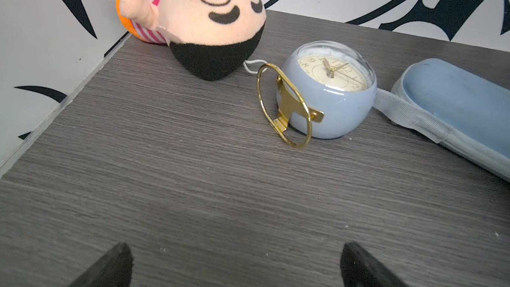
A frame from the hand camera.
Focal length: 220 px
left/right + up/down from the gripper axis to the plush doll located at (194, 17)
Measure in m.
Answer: 0.035 m left, 0.085 m up
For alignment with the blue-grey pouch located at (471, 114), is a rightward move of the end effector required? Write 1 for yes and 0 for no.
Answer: 1
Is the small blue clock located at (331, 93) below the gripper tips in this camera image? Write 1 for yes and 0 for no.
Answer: 0
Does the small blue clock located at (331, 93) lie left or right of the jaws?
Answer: right
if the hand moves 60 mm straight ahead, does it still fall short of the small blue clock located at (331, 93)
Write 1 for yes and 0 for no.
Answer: 1
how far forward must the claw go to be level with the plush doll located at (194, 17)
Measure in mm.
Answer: 164 mm
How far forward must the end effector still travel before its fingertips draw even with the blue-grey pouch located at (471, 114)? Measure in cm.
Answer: 11.5 cm
